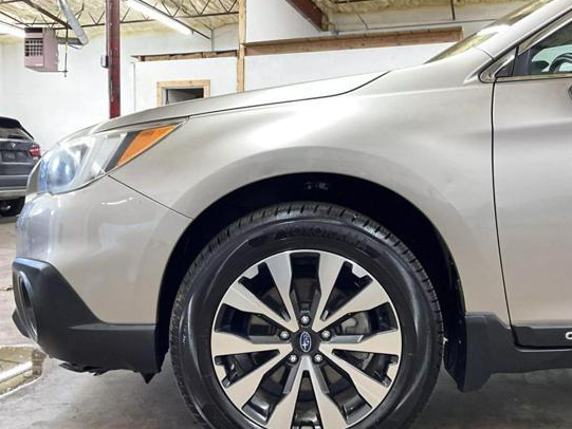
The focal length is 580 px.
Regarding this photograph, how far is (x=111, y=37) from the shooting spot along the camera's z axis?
5.70 meters

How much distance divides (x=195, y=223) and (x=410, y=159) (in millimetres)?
632

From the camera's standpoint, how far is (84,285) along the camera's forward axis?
5.24ft

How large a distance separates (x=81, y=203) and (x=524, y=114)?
1.23 m

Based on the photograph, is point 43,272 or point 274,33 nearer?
point 43,272

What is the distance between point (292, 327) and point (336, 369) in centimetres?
17

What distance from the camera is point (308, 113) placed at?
5.22 feet

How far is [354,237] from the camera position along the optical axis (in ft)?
5.17

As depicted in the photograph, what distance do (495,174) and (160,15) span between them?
13400mm

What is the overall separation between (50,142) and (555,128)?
18545 millimetres

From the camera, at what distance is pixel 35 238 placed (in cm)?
169

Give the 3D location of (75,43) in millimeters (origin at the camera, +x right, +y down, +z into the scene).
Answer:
(-5852, -4747, 16073)

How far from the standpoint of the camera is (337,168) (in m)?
1.56

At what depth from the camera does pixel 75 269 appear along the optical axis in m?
1.60

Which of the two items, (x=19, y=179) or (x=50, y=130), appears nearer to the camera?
(x=19, y=179)

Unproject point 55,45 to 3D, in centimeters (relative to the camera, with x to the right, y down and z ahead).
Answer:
(-437, -320, 1096)

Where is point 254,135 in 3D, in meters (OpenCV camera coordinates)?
(-0.09, -0.22, 1.58)

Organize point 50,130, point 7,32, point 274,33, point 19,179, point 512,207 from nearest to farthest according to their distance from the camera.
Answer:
point 512,207, point 19,179, point 274,33, point 7,32, point 50,130

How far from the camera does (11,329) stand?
3131 mm

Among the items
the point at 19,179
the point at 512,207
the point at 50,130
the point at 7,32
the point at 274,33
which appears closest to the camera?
the point at 512,207

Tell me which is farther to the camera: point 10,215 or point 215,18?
point 215,18

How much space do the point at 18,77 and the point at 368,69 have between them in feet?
47.0

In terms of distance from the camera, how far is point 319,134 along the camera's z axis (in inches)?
61.5
